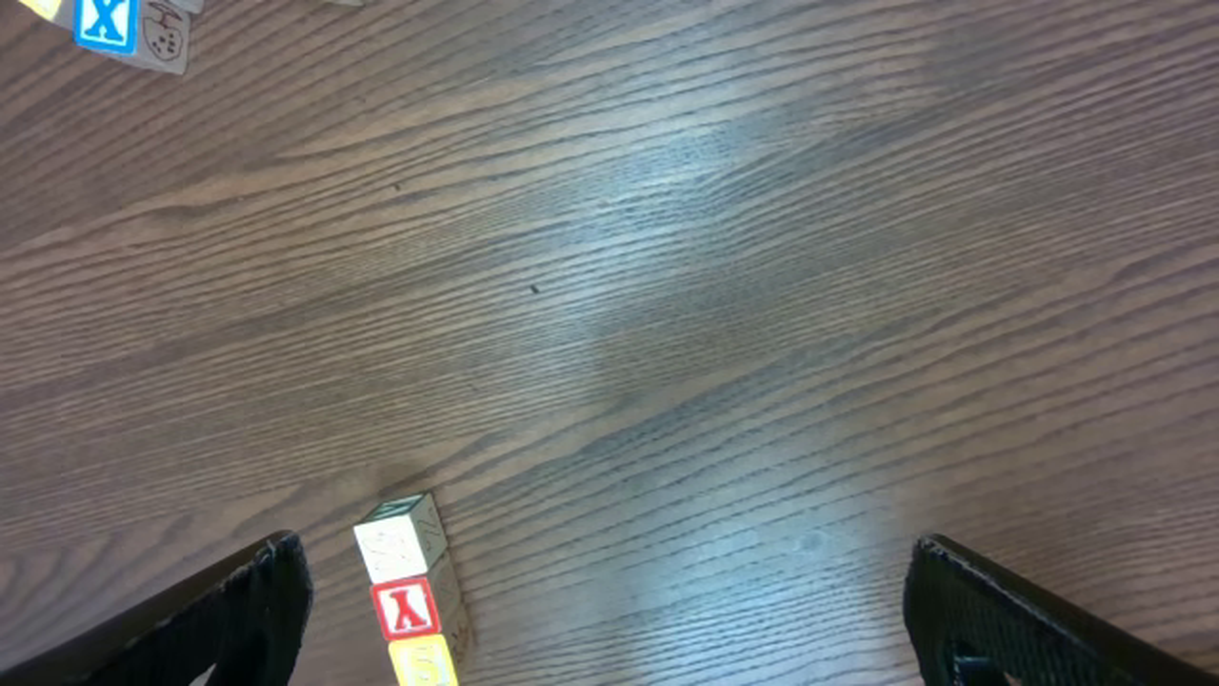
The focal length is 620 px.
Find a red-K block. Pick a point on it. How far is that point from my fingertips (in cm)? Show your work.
Where the fingertips would meet: at (602, 567), depth ≈ 9.5 cm
Red-K block: at (404, 599), depth ≈ 29.5 cm
Forward = object depth − fingertip depth = 29.5 − 9.5 = 20.0 cm
Right of the fingertips ≈ -9.6 cm
Down from the fingertips ≈ 9.0 cm
Distance = √(forward² + right² + down²) = √(20.0² + (-9.6)² + 9.0²) = 23.9 cm
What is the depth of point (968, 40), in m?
0.267
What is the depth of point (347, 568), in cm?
33.0
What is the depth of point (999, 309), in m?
0.279
